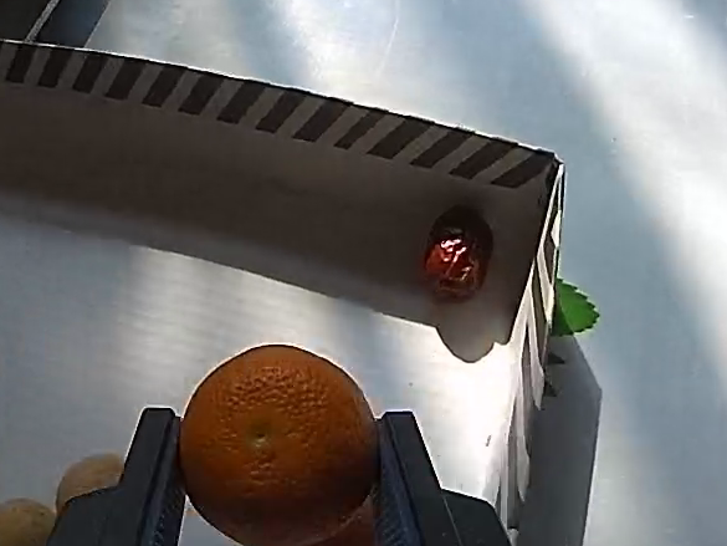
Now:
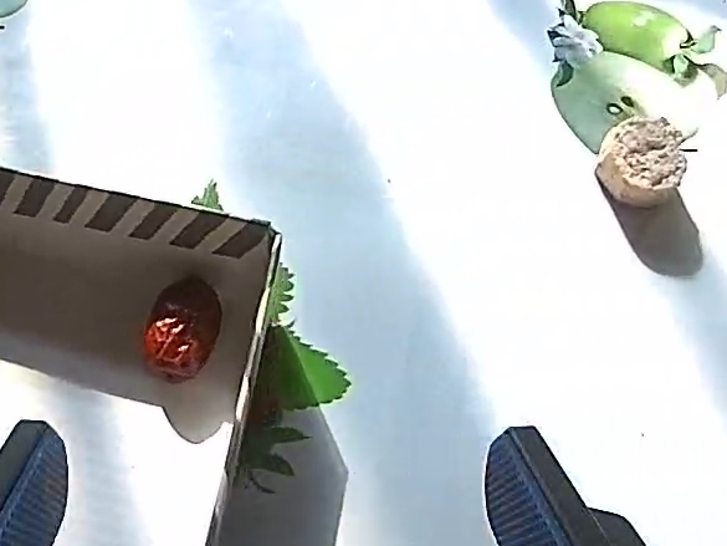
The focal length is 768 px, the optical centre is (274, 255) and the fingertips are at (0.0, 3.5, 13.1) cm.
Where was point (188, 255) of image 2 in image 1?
[462, 185]
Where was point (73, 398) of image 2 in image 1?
[347, 316]
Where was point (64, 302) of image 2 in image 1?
[331, 226]
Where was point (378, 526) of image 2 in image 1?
[633, 448]
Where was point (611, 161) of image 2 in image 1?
out of view
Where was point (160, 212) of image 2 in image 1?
[452, 138]
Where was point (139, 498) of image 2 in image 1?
[418, 414]
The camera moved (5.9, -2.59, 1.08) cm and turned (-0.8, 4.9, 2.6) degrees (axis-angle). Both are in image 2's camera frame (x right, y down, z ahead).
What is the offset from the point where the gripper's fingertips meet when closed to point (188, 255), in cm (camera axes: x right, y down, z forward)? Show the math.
Same point in image 1: (462, 185)
Lens distortion: small
Without the rotation = (462, 185) rotated by (0.8, -4.9, -2.6) degrees = (390, 169)
Disparity in x = 390 - 188 = 202 px
Pixels from centre = 390 - 274 = 116 px
Depth = (focal length * move right - pixels from centre * move ahead) / disparity = (768 * 5.9 - 116 * 1.08) / 202 = (4531.2 - 125.28) / 202 = 4405.92 / 202 = 21.8 cm
Right of the camera = (x - centre x) * depth / focal length = (188 - 274) * 21.8 / 768 = -2.4 cm
Down from the camera = (y - centre y) * depth / focal length = (255 - 255) * 21.8 / 768 = 0.0 cm
Offset = (right, down, depth) - fingertips = (-2.4, 0.0, 21.8) - (0.0, 3.5, 13.1) = (-2.4, -3.5, 8.7) cm
Between the fingers? no
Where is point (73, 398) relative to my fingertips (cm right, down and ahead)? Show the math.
Same point in image 1: (347, 316)
Lens distortion: small
Without the rotation = (347, 316) rotated by (0.8, -4.9, -2.6) degrees = (284, 303)
Disparity in x = 284 - 73 = 211 px
Pixels from centre = 284 - 274 = 10 px
Depth = (focal length * move right - pixels from centre * move ahead) / disparity = (768 * 5.9 - 10 * 1.08) / 211 = (4531.2 - 10.8) / 211 = 4520.4 / 211 = 21.4 cm
Right of the camera: about -5.8 cm
Down from the camera: about 4.1 cm
Offset = (right, down, depth) - fingertips = (-5.8, 4.1, 21.4) - (0.0, 3.5, 13.1) = (-5.8, 0.6, 8.3) cm
Between the fingers? no
